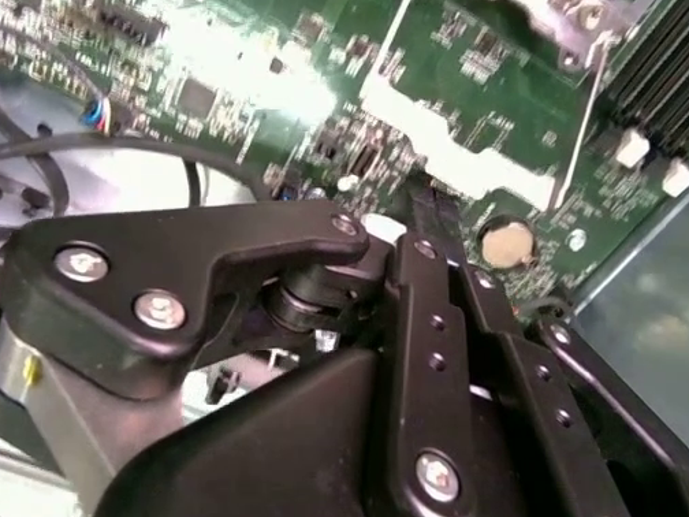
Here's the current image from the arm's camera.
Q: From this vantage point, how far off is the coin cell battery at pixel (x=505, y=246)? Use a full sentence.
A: The distance from the camera to the coin cell battery at pixel (x=505, y=246) is 20.2 centimeters.
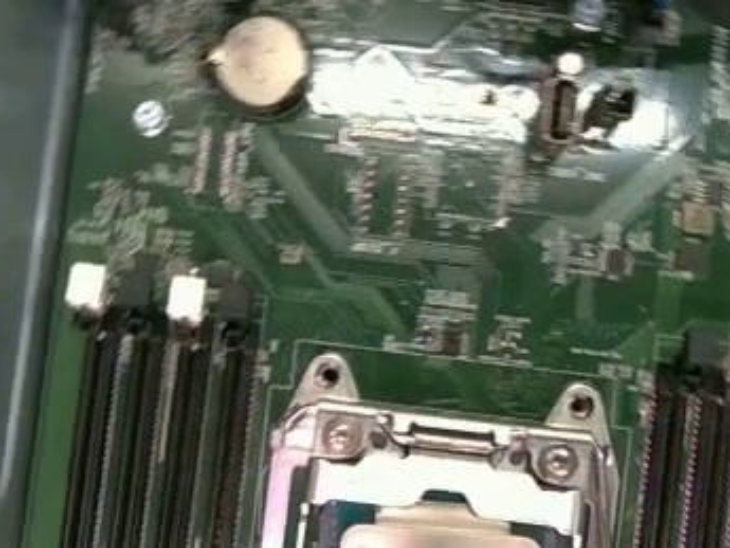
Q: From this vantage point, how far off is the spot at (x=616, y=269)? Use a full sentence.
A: The distance from the camera to the spot at (x=616, y=269) is 18.5 centimeters.
